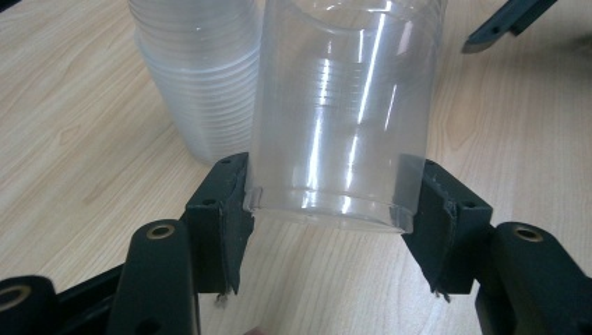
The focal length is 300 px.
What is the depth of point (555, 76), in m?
0.281
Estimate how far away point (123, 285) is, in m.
0.054
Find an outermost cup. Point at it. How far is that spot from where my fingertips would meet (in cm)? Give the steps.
Where the fingertips would meet: pixel (321, 187), depth ≈ 11.4 cm
Outermost cup: pixel (351, 50), depth ≈ 7.7 cm
Forward = object depth − fingertip depth = 7.7 − 11.4 = -3.7 cm
Right of the fingertips ≈ 0.5 cm
Down from the fingertips ≈ -3.7 cm
Straight-line distance = √(forward² + right² + down²) = √((-3.7)² + 0.5² + (-3.7)²) = 5.3 cm
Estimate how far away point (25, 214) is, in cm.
20.5
